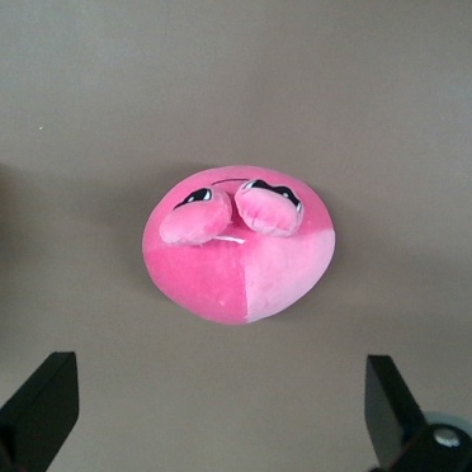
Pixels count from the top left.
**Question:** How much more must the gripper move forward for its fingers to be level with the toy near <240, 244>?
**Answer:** Roughly 24.8 centimeters.

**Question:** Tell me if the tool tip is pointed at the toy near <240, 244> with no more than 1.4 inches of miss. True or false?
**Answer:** True.

